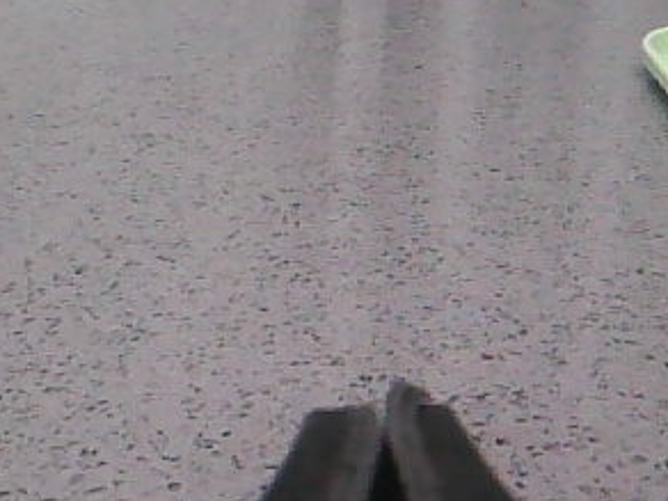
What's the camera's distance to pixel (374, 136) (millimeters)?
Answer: 405 millimeters, roughly.
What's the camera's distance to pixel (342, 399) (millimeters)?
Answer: 266 millimeters, roughly.
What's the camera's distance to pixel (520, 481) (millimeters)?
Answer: 233 millimeters, roughly.
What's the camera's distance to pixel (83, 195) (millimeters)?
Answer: 358 millimeters, roughly.
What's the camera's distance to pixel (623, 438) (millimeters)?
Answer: 246 millimeters, roughly.
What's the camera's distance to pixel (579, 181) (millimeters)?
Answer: 370 millimeters, roughly.
